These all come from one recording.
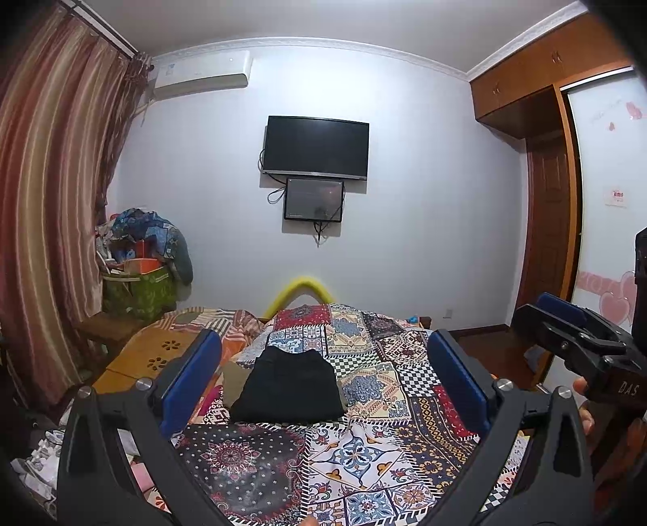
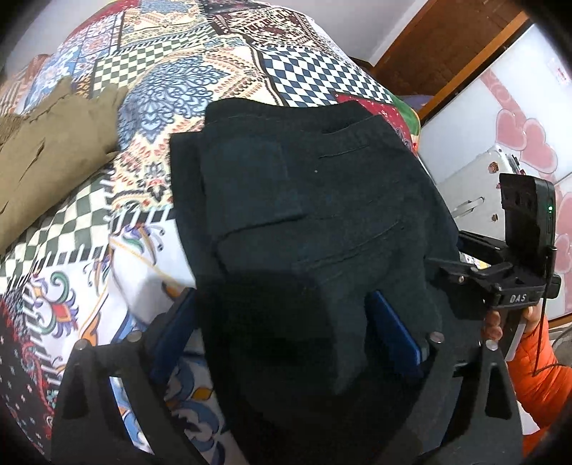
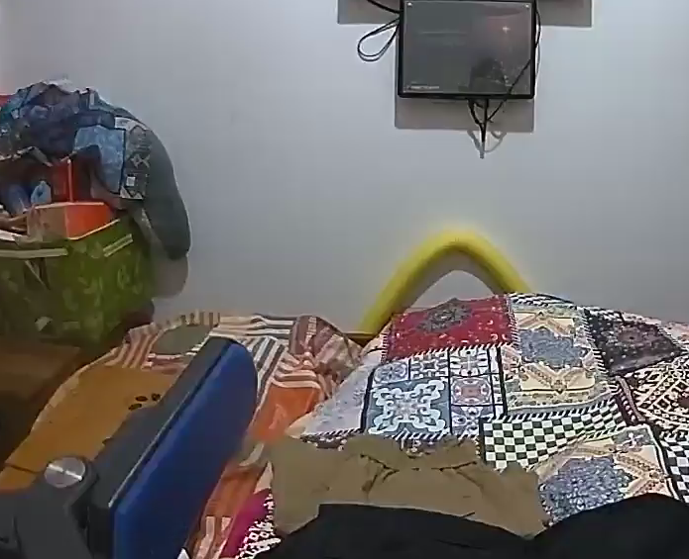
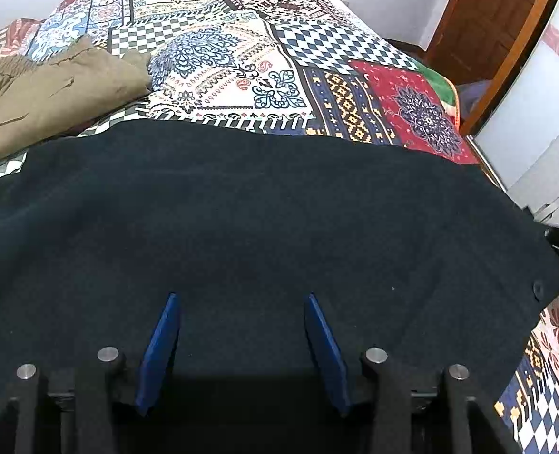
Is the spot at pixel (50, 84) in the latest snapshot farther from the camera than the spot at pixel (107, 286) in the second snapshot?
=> yes
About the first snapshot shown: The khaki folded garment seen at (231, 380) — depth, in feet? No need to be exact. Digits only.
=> 2
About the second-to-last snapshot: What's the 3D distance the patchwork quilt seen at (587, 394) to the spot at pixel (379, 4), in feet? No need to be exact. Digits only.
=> 4
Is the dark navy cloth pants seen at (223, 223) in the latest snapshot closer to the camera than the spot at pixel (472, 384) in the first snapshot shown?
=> no
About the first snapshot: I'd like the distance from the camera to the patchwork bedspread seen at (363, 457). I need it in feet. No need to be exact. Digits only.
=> 1
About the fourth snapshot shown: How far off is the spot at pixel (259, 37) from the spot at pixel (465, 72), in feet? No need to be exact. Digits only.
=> 7
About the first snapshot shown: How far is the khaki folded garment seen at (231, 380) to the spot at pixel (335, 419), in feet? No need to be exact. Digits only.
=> 1
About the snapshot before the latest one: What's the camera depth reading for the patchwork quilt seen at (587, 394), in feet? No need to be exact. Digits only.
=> 3
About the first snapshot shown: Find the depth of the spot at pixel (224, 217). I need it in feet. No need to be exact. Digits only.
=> 5
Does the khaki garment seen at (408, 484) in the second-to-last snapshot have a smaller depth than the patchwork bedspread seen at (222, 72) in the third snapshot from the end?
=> no
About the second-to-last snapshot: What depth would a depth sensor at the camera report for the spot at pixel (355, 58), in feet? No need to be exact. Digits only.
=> 6
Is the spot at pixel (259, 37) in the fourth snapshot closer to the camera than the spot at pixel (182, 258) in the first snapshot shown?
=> yes
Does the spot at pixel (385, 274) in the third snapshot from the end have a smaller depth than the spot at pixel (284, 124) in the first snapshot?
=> yes
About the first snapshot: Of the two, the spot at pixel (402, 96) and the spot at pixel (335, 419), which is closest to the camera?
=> spot at pixel (335, 419)
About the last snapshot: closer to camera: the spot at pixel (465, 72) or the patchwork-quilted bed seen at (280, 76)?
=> patchwork-quilted bed seen at (280, 76)
